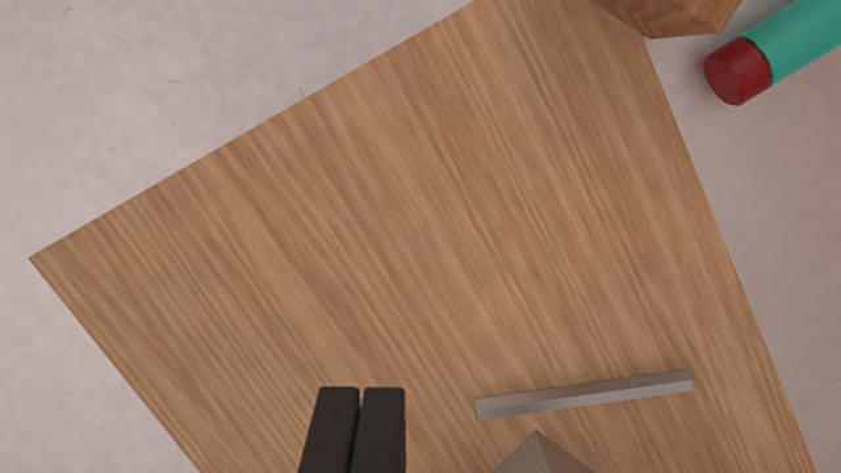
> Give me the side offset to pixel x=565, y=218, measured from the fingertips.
right 5.5 centimetres
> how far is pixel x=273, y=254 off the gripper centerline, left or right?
left 4.0 centimetres
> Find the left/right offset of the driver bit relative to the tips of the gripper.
right 6.4 centimetres
